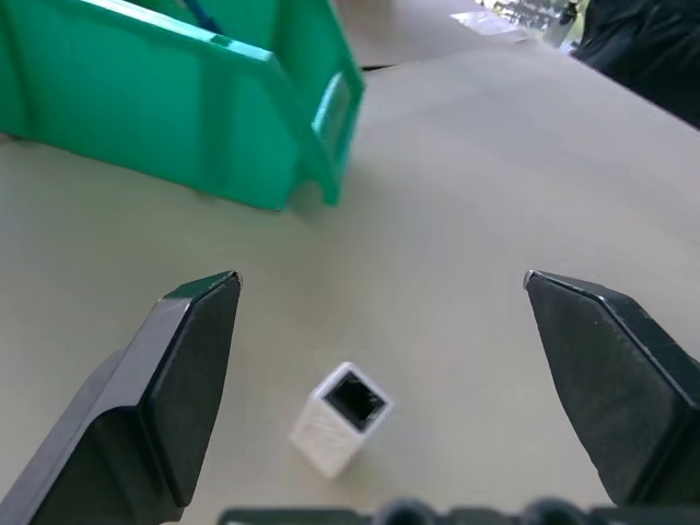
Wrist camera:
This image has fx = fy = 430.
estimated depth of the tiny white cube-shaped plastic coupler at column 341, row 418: 12 cm.
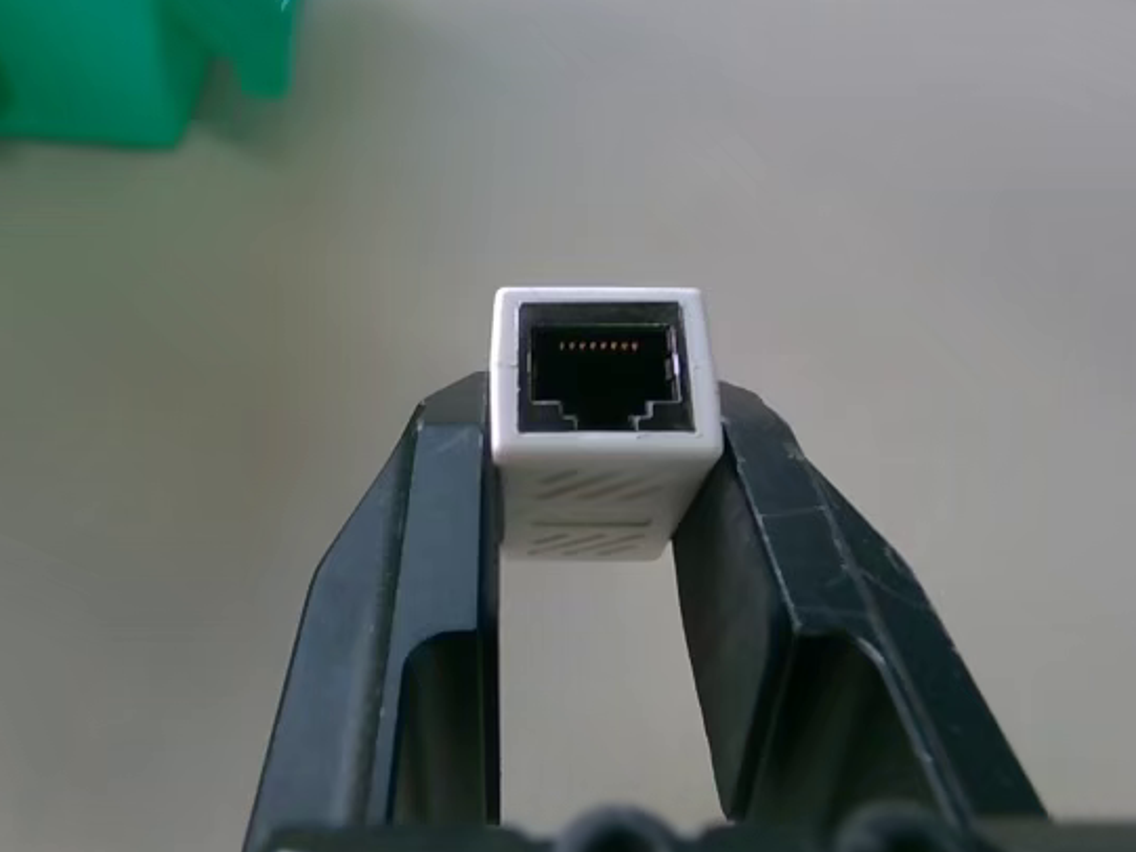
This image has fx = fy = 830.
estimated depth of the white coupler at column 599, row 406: 8 cm.
